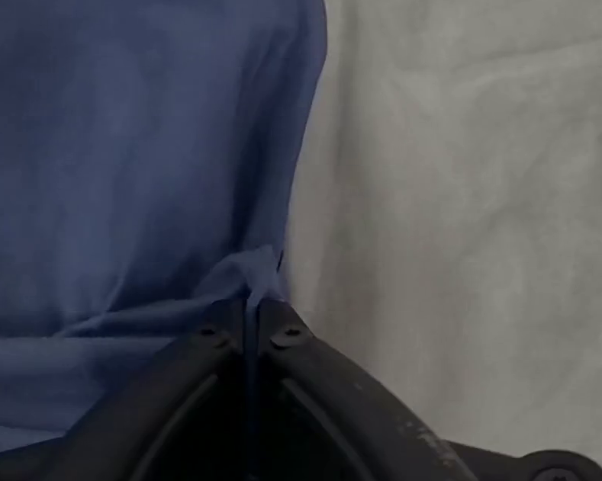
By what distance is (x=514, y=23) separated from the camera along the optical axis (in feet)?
0.514

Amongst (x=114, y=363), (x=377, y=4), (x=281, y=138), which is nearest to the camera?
(x=114, y=363)

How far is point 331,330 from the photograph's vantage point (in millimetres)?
115

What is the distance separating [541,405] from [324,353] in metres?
0.073

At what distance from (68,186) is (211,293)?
56mm

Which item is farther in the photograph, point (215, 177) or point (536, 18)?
point (536, 18)

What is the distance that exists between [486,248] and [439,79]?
0.207 ft

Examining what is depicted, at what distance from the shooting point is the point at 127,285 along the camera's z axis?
11.6 centimetres

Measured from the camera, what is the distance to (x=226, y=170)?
127mm

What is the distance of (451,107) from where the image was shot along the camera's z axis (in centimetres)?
14.0

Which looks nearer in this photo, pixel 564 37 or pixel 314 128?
pixel 314 128

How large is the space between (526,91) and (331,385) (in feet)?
0.431

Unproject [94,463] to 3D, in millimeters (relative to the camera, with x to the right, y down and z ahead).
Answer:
(-29, 35, 56)

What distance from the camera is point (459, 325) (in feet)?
0.387

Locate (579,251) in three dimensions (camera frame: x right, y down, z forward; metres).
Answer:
(0.091, 0.009, 0.127)

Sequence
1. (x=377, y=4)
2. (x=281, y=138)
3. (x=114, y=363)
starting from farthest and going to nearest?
(x=377, y=4), (x=281, y=138), (x=114, y=363)

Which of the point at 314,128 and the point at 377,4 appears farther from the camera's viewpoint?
the point at 377,4

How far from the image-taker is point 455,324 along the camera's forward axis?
11.8 cm

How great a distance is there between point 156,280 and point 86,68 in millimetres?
77

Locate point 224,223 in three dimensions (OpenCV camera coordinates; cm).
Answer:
(-2.2, -0.5, 12.5)

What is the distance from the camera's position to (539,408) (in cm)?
11.1

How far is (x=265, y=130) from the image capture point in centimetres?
13.1

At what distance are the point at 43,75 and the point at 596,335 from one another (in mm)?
204
